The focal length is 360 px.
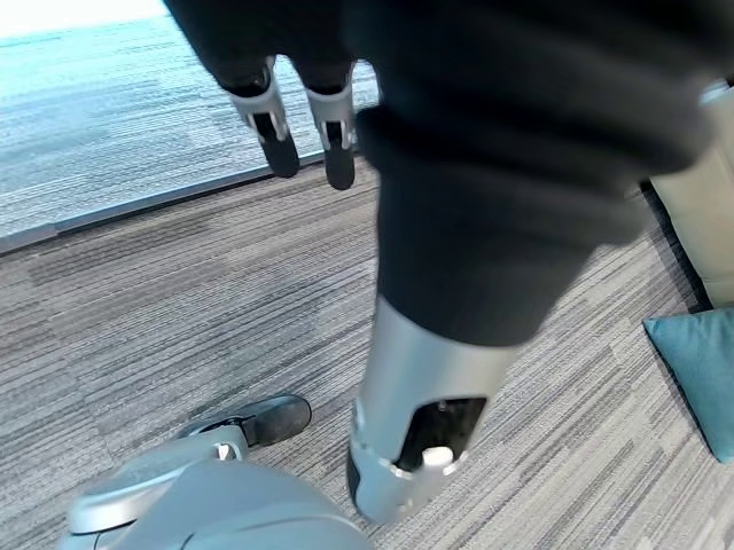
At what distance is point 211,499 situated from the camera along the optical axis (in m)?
0.18

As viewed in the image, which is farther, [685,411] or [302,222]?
[685,411]

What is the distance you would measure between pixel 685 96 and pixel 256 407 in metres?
0.57

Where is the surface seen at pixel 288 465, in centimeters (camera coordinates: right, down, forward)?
(-13.3, 26.3, 55.5)

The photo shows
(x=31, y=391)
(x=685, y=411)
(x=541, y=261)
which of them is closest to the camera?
(x=541, y=261)

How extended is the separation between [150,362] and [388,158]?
58.5 centimetres

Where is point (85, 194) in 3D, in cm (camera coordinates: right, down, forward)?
(-42.7, -15.0, 53.0)

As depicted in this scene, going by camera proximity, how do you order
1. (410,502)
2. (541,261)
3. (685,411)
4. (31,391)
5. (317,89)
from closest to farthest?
(541,261), (410,502), (317,89), (31,391), (685,411)

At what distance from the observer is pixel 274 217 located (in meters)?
0.63

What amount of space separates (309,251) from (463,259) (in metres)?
0.59

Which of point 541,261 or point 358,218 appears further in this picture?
point 358,218

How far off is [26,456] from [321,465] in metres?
0.39

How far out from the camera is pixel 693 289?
3.369ft

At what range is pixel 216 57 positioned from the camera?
0.08 metres

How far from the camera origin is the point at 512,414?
2.355 feet

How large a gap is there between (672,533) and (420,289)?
1.12 meters

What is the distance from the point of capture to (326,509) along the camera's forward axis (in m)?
0.18

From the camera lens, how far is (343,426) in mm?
594

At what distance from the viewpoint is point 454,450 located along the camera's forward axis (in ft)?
0.29

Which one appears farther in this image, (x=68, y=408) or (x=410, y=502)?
(x=68, y=408)

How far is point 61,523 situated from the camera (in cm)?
45.9

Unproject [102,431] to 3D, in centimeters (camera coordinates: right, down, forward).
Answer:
(-37.5, 18.7, 49.6)

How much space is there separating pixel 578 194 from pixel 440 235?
0.02 m
